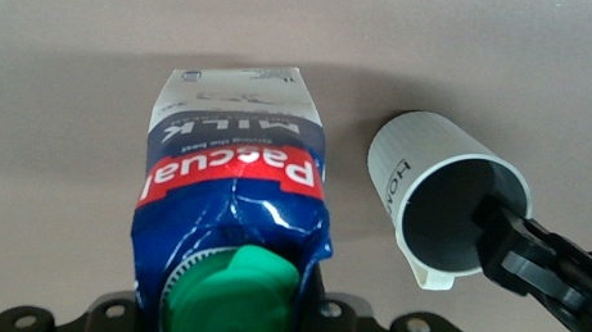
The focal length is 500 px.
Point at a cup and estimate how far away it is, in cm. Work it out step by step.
Position in the image: (432, 173)
Opposite edges: (392, 218), (505, 160)
Apparent span = sqrt((505 - 392)**2 + (218 - 160)**2) = 127 px
Physical span ~ 7.2 cm
Depth = focal length * physical span / apparent span = 500 * 7.2 / 127 = 28.3 cm
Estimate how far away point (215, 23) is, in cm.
35.0
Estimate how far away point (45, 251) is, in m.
0.39
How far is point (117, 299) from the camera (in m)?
0.12
